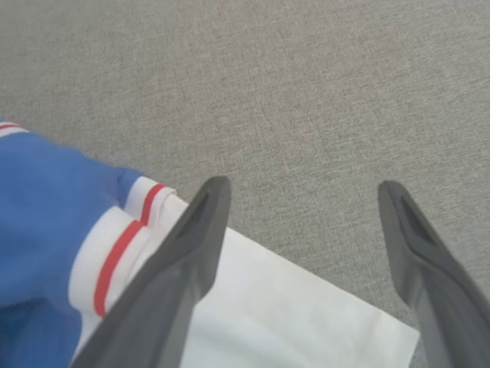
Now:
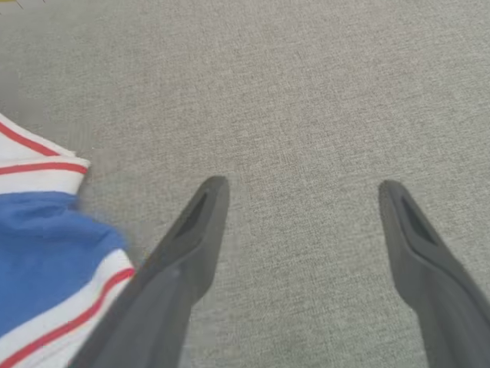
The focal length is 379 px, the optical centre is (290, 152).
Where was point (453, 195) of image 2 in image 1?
[441, 179]
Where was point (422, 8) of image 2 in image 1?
out of view
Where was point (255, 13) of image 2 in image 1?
out of view
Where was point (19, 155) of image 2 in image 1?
moved
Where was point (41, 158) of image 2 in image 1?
moved
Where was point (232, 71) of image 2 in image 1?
[212, 54]
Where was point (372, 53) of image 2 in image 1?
[358, 29]
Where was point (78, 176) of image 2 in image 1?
moved
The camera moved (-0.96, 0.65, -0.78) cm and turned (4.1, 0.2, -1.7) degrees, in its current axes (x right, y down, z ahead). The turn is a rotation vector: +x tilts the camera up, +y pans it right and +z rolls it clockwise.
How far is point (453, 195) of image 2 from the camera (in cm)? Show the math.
Same point in image 1: (441, 179)
Lens distortion: small
Without the rotation = (441, 179) rotated by (-4.1, -0.2, 1.7) degrees = (439, 211)
Disparity in y = 211 - 195 = 16 px
Pixels from centre = 211 - 152 = 59 px
Depth = (focal length × move down - pixels from centre × move ahead) / disparity = (379 × 0.65 - 59 × (-0.78)) / 16 = (246.35 - (-46.02)) / 16 = 292.37 / 16 = 18.3 cm
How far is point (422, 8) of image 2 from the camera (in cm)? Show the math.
Same point in image 1: out of view, so can't triangulate
Depth by eye ≈ 26.3 cm
